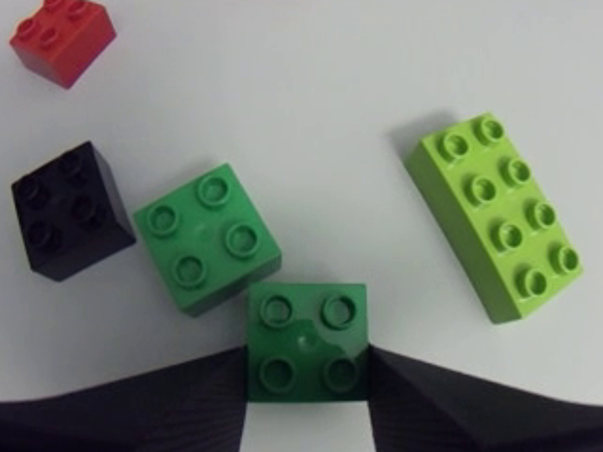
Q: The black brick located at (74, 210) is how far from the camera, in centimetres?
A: Approximately 11.3 cm.
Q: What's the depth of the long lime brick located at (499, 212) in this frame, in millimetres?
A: 122 mm from the camera.
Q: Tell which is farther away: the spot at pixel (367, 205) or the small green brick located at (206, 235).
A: I'd go with the spot at pixel (367, 205).
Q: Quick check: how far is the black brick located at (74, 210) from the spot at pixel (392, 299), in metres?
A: Around 0.100 m, point to point.
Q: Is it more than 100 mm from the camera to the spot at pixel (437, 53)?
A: Yes
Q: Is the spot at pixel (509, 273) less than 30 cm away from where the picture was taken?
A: Yes
